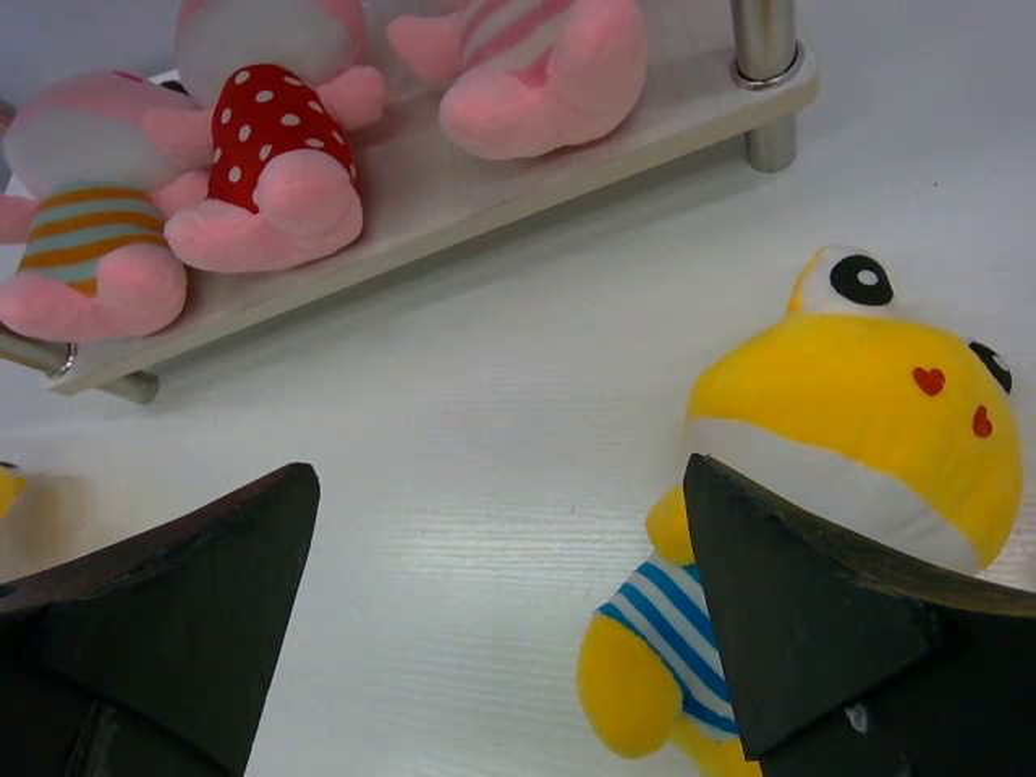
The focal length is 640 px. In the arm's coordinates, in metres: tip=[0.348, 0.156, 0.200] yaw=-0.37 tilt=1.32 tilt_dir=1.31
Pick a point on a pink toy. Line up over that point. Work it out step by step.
Pink toy: pixel (547, 73)
Spot straight below the gripper: (661, 573)
Error right in the picture ≈ 0.002 m
Error up in the picture ≈ 0.177 m
Picture right, in the arm's axes = (cos(yaw), sin(yaw)) = (cos(-0.37), sin(-0.37)) = (0.932, -0.362)
Picture up, in the arm's axes = (-sin(yaw), cos(yaw)) = (0.362, 0.932)
Move = error right × picture right + error up × picture up = 0.002 × (0.932, -0.362) + 0.177 × (0.362, 0.932) = (0.066, 0.164) m
Goal = tip + move = (0.348, 0.156) + (0.066, 0.164) = (0.414, 0.320) m
Length of the move = √(0.066² + 0.164²) = 0.177 m
Lined up before moving (within 0.02 m)? 0.177 ≥ 0.02, so no
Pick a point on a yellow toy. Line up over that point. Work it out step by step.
Yellow toy: pixel (865, 413)
Spot straight below the gripper: (661, 573)
Error right in the picture ≈ 0.087 m
Error up in the picture ≈ 0.030 m
Picture right, in the arm's axes = (cos(yaw), sin(yaw)) = (cos(-0.37), sin(-0.37)) = (0.932, -0.362)
Picture up, in the arm's axes = (-sin(yaw), cos(yaw)) = (0.362, 0.932)
Move = error right × picture right + error up × picture up = 0.087 × (0.932, -0.362) + 0.030 × (0.362, 0.932) = (0.092, -0.004) m
Goal = tip + move = (0.348, 0.156) + (0.092, -0.004) = (0.440, 0.152) m
Length of the move = √(0.092² + (-0.004)²) = 0.092 m
Lined up before moving (within 0.02 m)? 0.092 ≥ 0.02, so no
